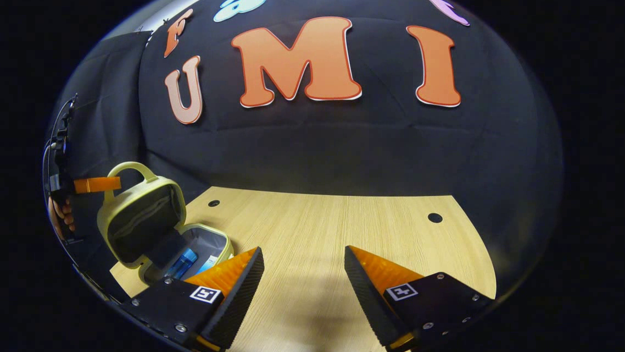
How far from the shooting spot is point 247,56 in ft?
1.240

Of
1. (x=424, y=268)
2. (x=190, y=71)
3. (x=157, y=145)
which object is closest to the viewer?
(x=424, y=268)

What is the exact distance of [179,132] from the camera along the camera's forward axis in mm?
582

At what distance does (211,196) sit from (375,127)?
2.396 feet

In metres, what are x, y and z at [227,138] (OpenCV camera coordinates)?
(-0.302, -0.150, 0.562)

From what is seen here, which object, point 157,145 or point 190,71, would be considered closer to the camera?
point 190,71

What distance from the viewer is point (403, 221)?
47.9 centimetres

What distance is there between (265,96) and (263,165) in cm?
27.6

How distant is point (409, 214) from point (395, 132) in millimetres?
297

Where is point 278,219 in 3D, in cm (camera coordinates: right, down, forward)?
(-11.1, 16.2, 55.4)

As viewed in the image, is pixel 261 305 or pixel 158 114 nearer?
pixel 261 305

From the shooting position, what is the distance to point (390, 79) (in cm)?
35.3

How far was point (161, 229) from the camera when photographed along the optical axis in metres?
0.320

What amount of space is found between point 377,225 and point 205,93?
0.747 m

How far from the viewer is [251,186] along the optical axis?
69.5 centimetres

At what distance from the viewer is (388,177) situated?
54.1 centimetres

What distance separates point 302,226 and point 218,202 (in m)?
0.395

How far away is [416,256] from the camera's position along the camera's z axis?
0.352 m

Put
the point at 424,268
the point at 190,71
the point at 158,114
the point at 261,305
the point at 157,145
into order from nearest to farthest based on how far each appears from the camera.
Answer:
the point at 261,305 < the point at 424,268 < the point at 190,71 < the point at 158,114 < the point at 157,145

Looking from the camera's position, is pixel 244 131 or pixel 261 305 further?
pixel 244 131

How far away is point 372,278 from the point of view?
91mm

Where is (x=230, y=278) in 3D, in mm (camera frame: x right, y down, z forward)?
(-52, 76, 88)

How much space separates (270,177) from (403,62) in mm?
611
